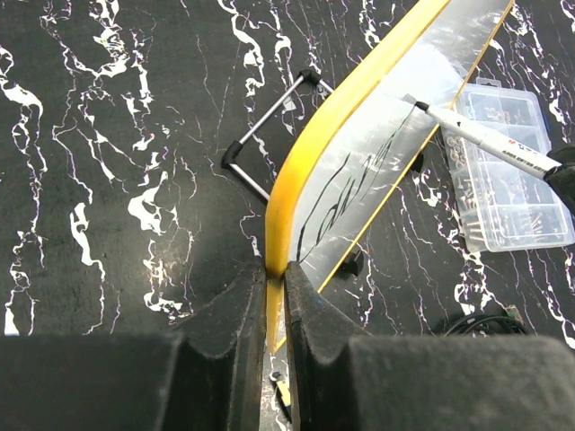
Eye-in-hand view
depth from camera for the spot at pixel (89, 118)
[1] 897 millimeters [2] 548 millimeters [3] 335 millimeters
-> 3
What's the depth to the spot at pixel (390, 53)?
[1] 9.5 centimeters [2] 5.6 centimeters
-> 1
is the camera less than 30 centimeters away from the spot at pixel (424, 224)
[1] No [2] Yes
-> 1
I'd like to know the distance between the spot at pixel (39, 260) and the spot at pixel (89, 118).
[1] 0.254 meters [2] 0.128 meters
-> 2
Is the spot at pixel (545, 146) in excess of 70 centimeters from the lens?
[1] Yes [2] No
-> 2
